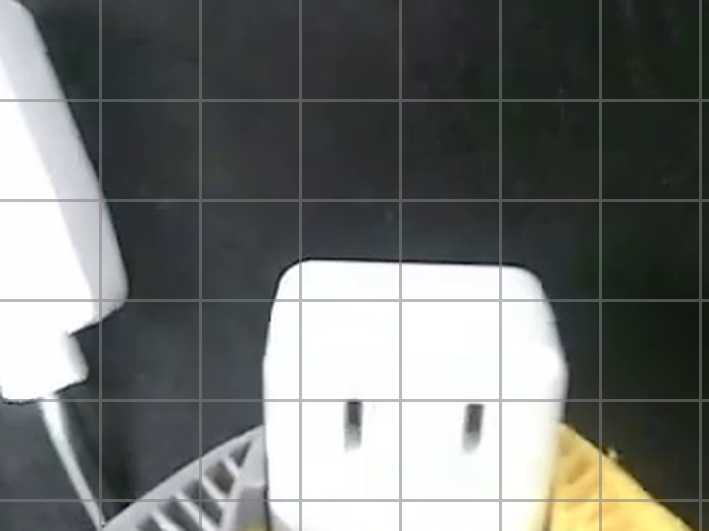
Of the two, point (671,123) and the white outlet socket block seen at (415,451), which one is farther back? Point (671,123).
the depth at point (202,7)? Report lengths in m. 0.147 m.
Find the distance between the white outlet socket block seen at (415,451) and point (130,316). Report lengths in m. 0.065 m.
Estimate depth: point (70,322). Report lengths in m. 0.138 m.
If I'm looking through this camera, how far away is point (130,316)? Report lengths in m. 0.150 m.
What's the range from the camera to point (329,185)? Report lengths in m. 0.145 m.
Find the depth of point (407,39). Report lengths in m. 0.143 m.
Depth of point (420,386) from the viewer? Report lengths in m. 0.098 m.
